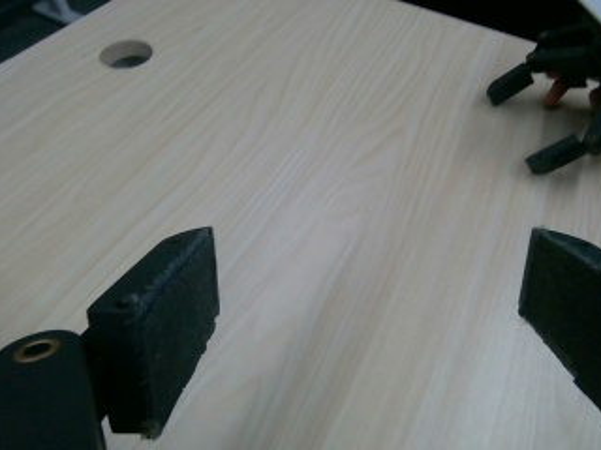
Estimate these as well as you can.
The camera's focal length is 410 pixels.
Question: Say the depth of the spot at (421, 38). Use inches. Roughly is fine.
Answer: 17 in

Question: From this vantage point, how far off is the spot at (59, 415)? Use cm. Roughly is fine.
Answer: 5 cm

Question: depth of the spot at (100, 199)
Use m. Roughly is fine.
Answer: 0.31 m

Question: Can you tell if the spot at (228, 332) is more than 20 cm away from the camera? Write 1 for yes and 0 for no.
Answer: 1

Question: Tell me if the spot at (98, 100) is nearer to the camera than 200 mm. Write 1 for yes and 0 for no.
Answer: 0

